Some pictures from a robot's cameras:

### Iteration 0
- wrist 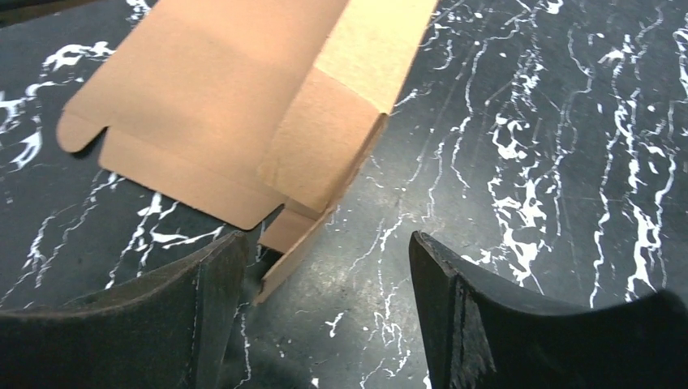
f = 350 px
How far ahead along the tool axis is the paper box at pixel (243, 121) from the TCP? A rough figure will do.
125mm

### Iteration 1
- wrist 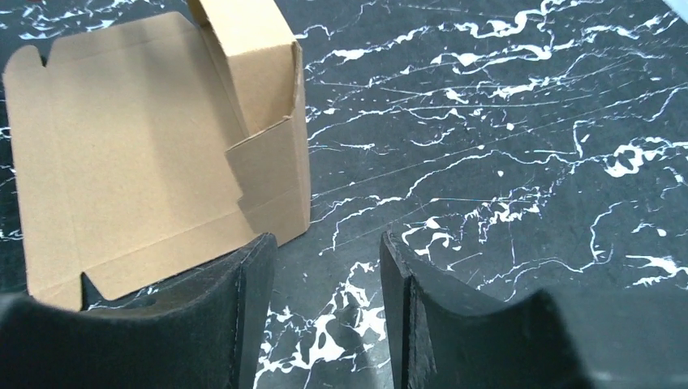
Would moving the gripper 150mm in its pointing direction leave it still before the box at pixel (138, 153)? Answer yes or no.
no

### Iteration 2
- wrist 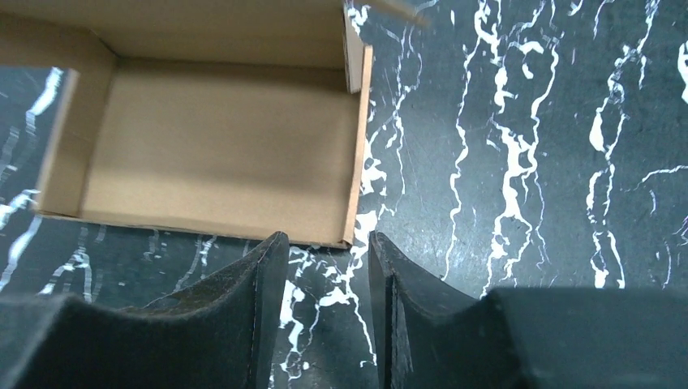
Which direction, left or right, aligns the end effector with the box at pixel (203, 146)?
left

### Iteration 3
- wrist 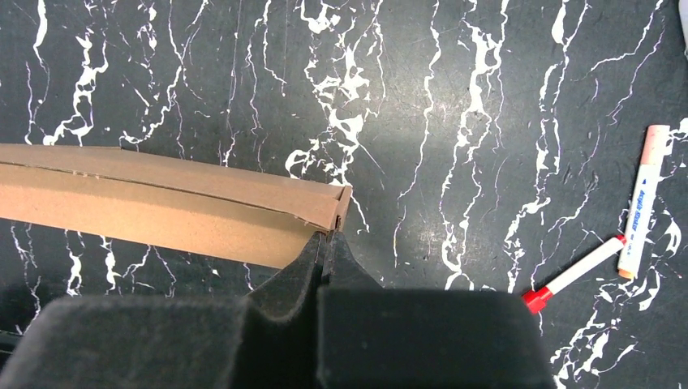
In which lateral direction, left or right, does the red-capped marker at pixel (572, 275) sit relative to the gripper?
right
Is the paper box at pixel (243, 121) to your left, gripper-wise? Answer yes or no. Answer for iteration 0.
yes
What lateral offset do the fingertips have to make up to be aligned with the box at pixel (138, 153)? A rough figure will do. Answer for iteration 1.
left: 148mm
